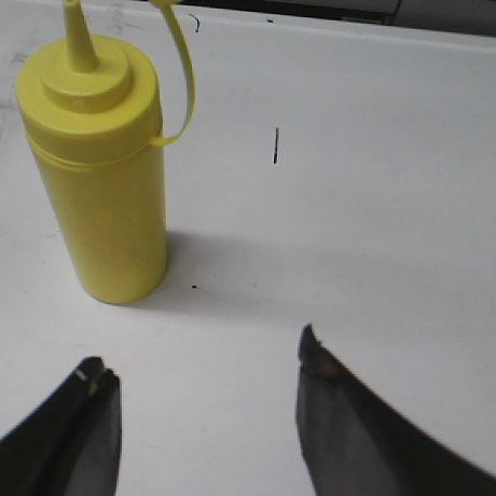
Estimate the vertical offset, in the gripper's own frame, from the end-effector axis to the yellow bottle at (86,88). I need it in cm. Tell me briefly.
Move 5.5 cm up.

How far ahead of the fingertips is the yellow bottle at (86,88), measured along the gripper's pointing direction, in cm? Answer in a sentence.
Counting only the direction the gripper points, the yellow bottle at (86,88) is ahead of the jaw tips by 12.5 cm.

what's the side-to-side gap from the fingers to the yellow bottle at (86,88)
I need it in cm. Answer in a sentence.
Relative to the jaws, the side-to-side position of the yellow bottle at (86,88) is 4.8 cm to the left.

